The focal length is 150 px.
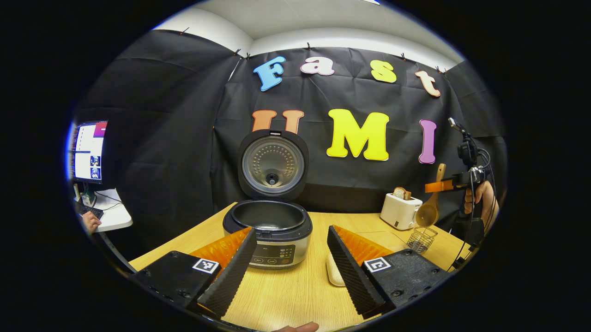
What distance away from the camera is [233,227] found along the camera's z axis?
273 millimetres

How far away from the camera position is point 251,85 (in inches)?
33.88

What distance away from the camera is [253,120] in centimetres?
82.4

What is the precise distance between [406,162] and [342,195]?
0.412 meters

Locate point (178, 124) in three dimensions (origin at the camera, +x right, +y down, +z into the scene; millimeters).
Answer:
(-688, -295, 626)

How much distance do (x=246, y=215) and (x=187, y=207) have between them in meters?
0.613

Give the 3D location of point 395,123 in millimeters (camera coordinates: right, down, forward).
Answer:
(540, -273, 618)

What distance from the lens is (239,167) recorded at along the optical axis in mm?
432

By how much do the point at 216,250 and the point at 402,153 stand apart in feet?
2.762

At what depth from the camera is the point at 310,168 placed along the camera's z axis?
2.457 feet

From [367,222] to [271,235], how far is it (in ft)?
1.808

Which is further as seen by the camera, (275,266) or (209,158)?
(209,158)

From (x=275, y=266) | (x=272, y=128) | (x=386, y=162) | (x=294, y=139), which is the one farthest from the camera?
(x=272, y=128)

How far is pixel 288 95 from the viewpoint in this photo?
0.789m

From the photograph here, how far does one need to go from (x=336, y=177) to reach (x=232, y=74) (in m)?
1.147

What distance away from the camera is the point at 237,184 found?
2.740ft

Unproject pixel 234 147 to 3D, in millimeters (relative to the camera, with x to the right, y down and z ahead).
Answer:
(-357, -136, 806)

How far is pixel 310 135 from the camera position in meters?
0.754

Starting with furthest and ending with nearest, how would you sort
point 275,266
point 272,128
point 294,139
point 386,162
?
1. point 272,128
2. point 386,162
3. point 294,139
4. point 275,266

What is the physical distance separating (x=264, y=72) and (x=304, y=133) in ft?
2.123

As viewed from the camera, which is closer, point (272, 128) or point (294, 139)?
point (294, 139)

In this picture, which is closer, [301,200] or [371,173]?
[371,173]

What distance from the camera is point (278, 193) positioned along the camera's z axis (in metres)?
0.463
